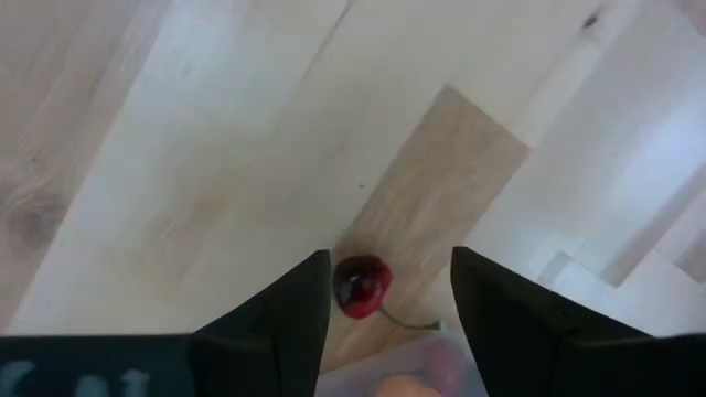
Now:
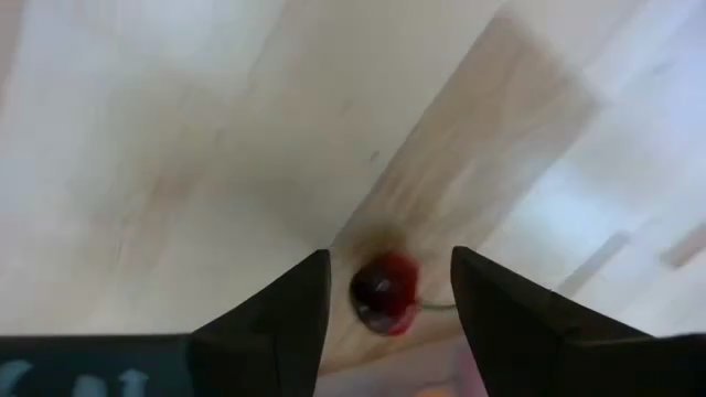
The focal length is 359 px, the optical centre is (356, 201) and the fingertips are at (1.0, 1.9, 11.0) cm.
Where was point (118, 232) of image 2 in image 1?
[162, 241]
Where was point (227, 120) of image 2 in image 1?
[254, 155]
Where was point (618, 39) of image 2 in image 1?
[531, 104]
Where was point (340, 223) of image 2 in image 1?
[335, 239]
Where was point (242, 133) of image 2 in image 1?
[264, 165]
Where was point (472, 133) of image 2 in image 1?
[433, 171]
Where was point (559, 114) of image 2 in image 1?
[497, 156]
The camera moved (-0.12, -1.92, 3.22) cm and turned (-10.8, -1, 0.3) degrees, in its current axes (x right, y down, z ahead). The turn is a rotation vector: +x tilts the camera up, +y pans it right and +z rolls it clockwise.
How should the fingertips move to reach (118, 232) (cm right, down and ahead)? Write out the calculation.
Match in image 1: (162, 241)
Lens distortion: small
Corrected for the turn = (162, 241) rotated by (10.8, 1, -0.3) degrees = (171, 174)
Disparity in y = 174 − 232 = -58 px
Pixels from centre = 174 − 201 = -27 px
Depth = (focal length × move down − pixels from centre × move ahead) / disparity = (359 × (-1.92) − (-27) × 3.22) / (-58) = (-689.28 − (-86.94)) / (-58) = -602.34 / (-58) = 10.4 cm
Right of the camera = (x − centre x) × depth / focal length = (118 − 356) × 10.4 / 359 = -6.9 cm
Down from the camera = (y − centre y) × depth / focal length = (232 − 201) × 10.4 / 359 = 0.9 cm
Offset = (right, down, depth) − fingertips = (-6.9, 0.9, 10.4) − (1.0, 1.9, 11.0) = (-7.9, -1.0, -0.6) cm
If I closed now, would that point be between the fingertips? no
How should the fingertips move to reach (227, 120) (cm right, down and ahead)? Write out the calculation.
Match in image 1: (254, 155)
Lens distortion: small
Corrected for the turn = (254, 155) rotated by (10.8, 1, -0.3) degrees = (256, 85)
Disparity in y = 85 − 120 = -35 px
Pixels from centre = 85 − 201 = -116 px
Depth = (focal length × move down − pixels from centre × move ahead) / disparity = (359 × (-1.92) − (-116) × 3.22) / (-35) = (-689.28 − (-373.52)) / (-35) = -315.76 / (-35) = 9.0 cm
Right of the camera = (x − centre x) × depth / focal length = (227 − 356) × 9.0 / 359 = -3.2 cm
Down from the camera = (y − centre y) × depth / focal length = (120 − 201) × 9.0 / 359 = -2.0 cm
Offset = (right, down, depth) − fingertips = (-3.2, -2.0, 9.0) − (1.0, 1.9, 11.0) = (-4.2, -3.9, -2.0) cm
If I closed now, would that point be between the fingertips? no
